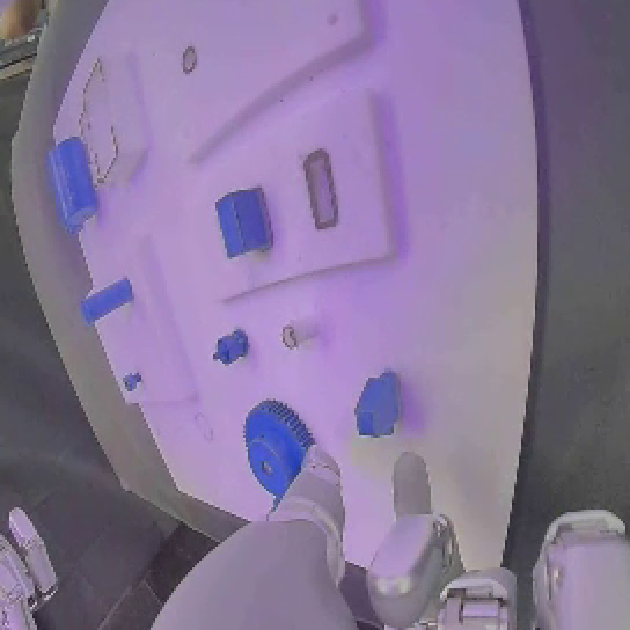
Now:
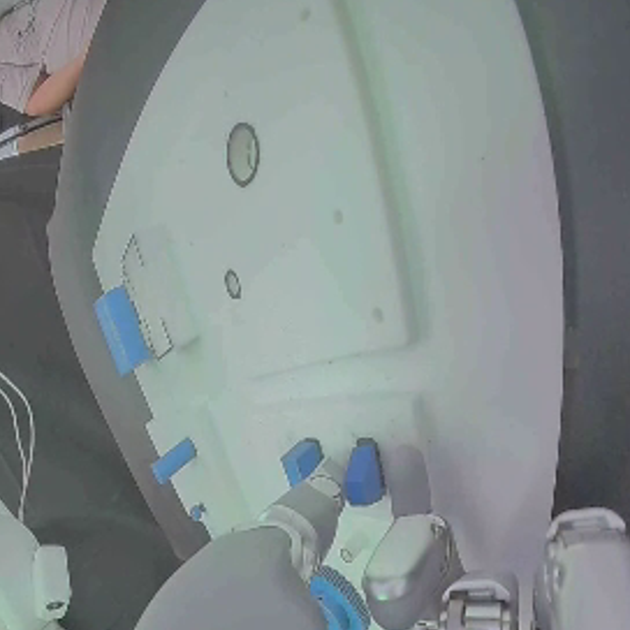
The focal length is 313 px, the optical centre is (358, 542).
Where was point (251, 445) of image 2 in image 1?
[191, 253]
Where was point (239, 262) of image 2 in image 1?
[200, 40]
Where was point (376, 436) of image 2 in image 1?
[331, 152]
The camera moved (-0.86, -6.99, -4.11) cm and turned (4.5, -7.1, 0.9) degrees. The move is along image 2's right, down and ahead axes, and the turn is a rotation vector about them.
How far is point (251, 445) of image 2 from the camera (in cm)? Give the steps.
Same point in image 1: (191, 253)
Lens distortion: too large to triangulate
Depth by eye ~ 20.1 cm
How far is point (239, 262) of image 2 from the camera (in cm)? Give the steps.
Same point in image 1: (200, 40)
Lens distortion: too large to triangulate
Depth by eye ~ 12.0 cm
